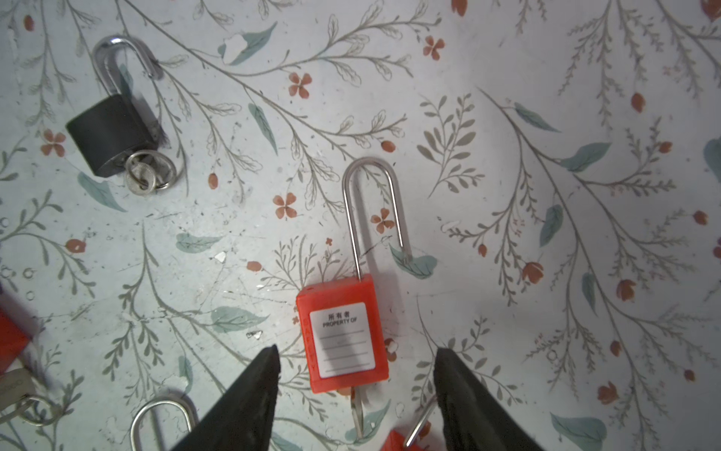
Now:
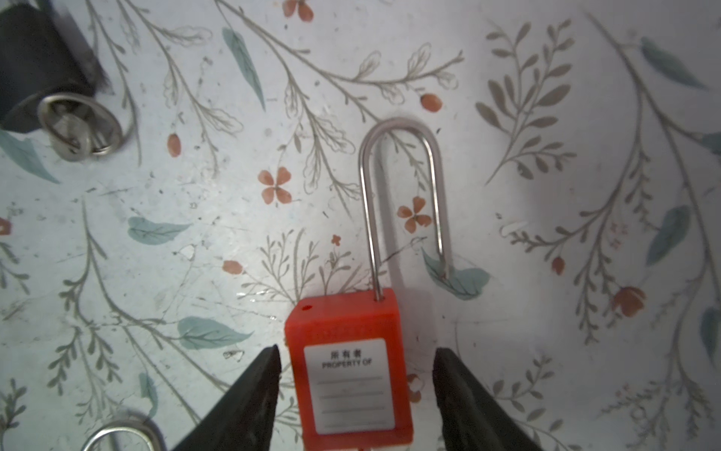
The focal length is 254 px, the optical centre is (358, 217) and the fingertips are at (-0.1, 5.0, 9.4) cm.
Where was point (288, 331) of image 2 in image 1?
[299, 303]
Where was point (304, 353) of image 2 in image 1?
[310, 317]
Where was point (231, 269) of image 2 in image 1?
[253, 268]
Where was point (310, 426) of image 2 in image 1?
[316, 372]
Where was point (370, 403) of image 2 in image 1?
[357, 350]
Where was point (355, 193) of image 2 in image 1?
[340, 208]
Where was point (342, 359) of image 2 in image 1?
[336, 319]
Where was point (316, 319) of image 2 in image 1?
[317, 292]
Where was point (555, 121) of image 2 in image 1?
[469, 155]
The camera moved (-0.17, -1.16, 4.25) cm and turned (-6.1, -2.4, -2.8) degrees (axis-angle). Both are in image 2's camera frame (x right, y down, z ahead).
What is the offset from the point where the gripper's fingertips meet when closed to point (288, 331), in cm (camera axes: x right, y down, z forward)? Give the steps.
In image 1: (299, 303)
Lens distortion: small
Without the rotation = (299, 303) rotated by (6.1, 2.4, 2.8) degrees = (308, 271)
Shift in y = 271 − 331 = -60 px
Pixels from centre = 271 − 217 = 54 px
Depth = (focal length × move down − pixels from centre × move ahead) ÷ shift = (254 × (-1.16) − 54 × 4.25) ÷ (-60) = (-294.64 − 229.5) ÷ (-60) = -524.14 ÷ (-60) = 8.7 cm
Right of the camera ≈ -2.4 cm
Down from the camera ≈ 3.7 cm
Offset = (right, down, depth) − fingertips = (-2.4, 3.7, 8.7) − (-0.1, 5.0, 9.4) = (-2.3, -1.3, -0.7) cm
Would the fingertips close on that exact spot? maybe
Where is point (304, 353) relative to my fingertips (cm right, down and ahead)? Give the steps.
In image 1: (310, 317)
Lens distortion: small
Without the rotation = (310, 317) rotated by (6.1, 2.4, 2.8) degrees = (318, 284)
Shift in y = 284 − 353 = -69 px
Pixels from centre = 284 − 217 = 67 px
Depth = (focal length × move down − pixels from centre × move ahead) ÷ shift = (254 × (-1.16) − 67 × 4.25) ÷ (-69) = (-294.64 − 284.75) ÷ (-69) = -579.39 ÷ (-69) = 8.4 cm
Right of the camera ≈ -1.8 cm
Down from the camera ≈ 4.2 cm
Offset = (right, down, depth) − fingertips = (-1.8, 4.2, 8.4) − (-0.1, 5.0, 9.4) = (-1.7, -0.8, -1.0) cm
Would the fingertips close on that exact spot? maybe
